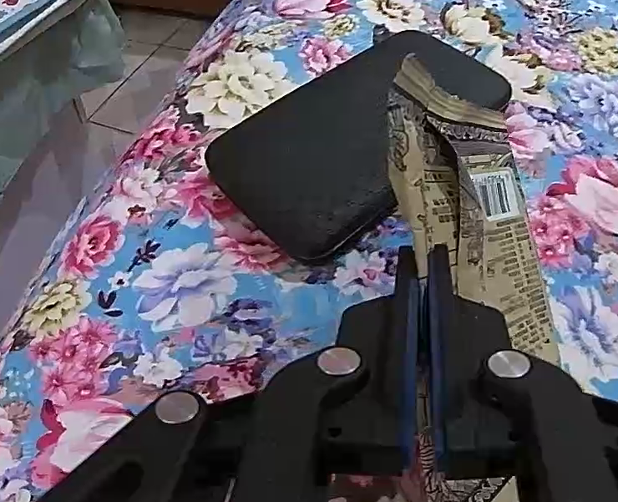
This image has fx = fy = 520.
The distance from the surface at (559,394) to the surface at (263,12) is 0.32 metres.
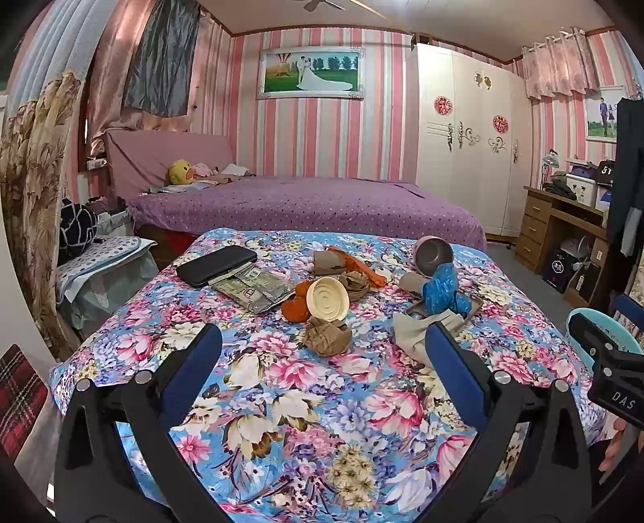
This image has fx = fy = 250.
The distance from the surface at (460,66) to the surface at (345,437) is 3.14 metres.
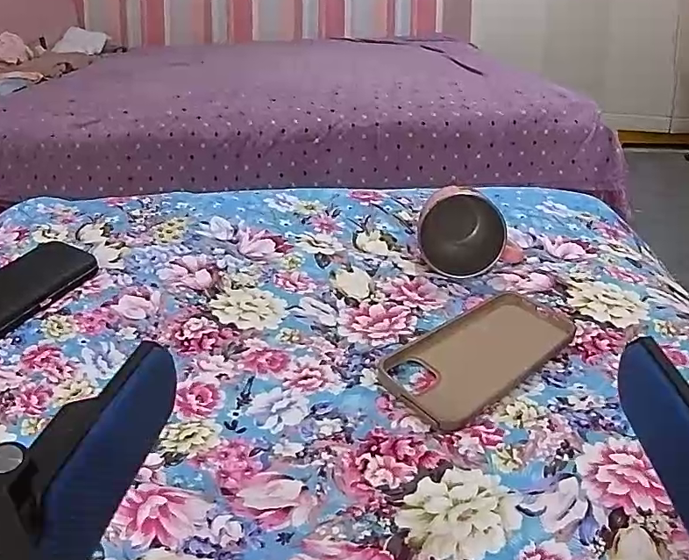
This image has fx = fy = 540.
The distance from the surface at (10,11) to the surface at (677,178) is 3.26 metres.
